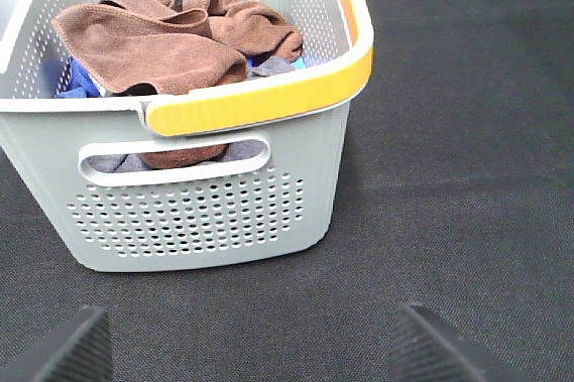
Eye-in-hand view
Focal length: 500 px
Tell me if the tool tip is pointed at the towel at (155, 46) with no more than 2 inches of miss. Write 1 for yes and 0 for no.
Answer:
0
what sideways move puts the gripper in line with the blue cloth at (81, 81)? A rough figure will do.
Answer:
6 inches to the left.
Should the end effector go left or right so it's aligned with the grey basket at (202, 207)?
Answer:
Left.
